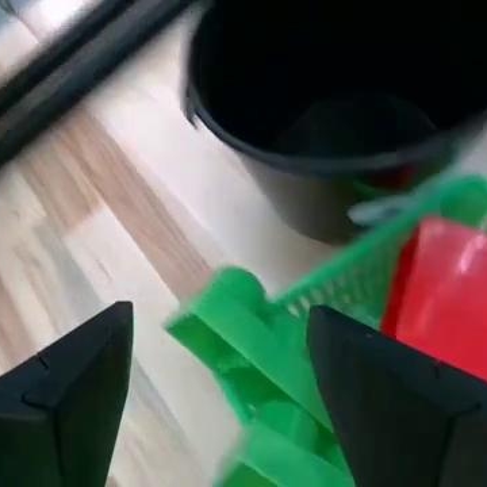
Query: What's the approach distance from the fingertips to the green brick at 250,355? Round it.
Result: 5 cm
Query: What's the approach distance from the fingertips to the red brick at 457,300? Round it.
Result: 6 cm
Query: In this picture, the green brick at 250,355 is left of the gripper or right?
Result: Right
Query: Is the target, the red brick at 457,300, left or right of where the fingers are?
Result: Right
